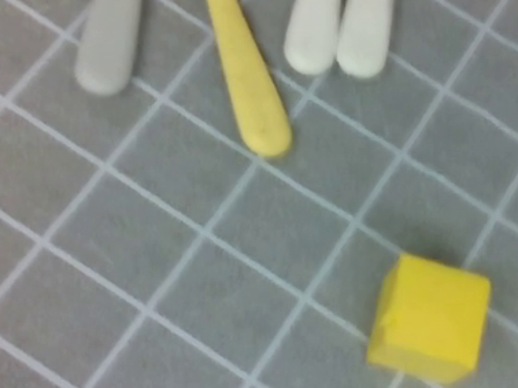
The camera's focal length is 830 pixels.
[request] What's the minimum gripper opening that fits around the yellow cube in mm?
[reply] 41
[request] Estimate depth: the yellow cube. Answer in mm.
[reply] 307
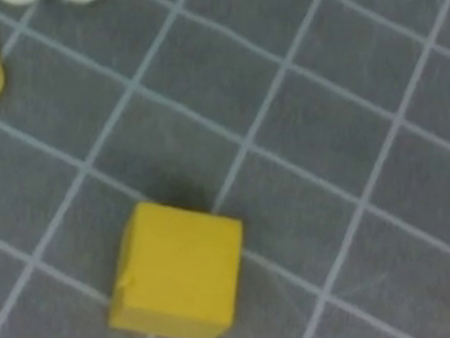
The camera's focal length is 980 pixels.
[request] What's the minimum gripper opening that fits around the yellow block in mm?
[reply] 39
[request] Estimate depth: the yellow block. Answer in mm.
[reply] 315
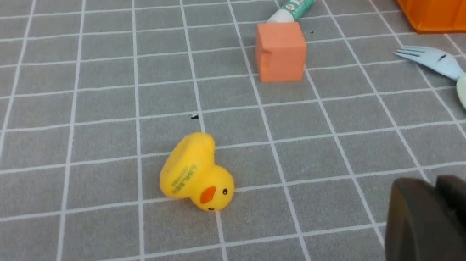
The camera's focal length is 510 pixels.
[request] Estimate depth: the blue fork. Answer in mm.
[reply] 455
